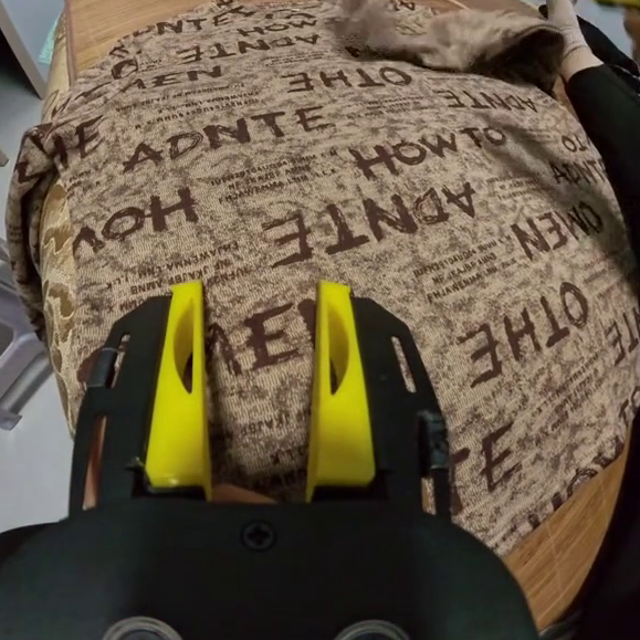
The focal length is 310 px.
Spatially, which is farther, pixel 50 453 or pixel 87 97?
pixel 50 453

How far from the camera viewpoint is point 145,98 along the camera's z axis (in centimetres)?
23.5

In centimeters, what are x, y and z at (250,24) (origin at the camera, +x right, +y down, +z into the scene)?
(-8.2, -43.7, 32.5)

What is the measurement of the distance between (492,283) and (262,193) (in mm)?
190

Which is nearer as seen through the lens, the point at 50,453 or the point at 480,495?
the point at 480,495

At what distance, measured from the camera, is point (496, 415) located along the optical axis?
19.0cm

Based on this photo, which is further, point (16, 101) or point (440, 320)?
point (16, 101)

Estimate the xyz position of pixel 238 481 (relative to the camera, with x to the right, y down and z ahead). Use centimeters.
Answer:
(-4.0, 8.6, 14.9)

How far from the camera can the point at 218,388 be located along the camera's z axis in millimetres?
164

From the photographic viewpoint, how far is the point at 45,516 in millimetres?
621

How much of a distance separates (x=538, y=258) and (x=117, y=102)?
1.445 ft

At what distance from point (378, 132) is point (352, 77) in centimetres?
10.4

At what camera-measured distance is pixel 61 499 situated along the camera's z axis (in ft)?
2.130

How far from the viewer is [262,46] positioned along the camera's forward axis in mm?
302

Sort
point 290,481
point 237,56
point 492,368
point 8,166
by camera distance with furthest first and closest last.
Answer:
point 8,166, point 237,56, point 492,368, point 290,481

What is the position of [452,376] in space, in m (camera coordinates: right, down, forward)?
(0.086, 0.037, 0.195)

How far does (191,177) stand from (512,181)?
12.23 inches

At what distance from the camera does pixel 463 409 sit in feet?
0.617

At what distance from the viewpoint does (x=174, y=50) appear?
28.1cm

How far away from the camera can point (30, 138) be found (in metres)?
0.173

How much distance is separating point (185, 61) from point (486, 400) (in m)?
0.464

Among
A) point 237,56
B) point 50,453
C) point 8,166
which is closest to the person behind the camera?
point 237,56

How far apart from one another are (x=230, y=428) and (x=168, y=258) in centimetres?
11.9
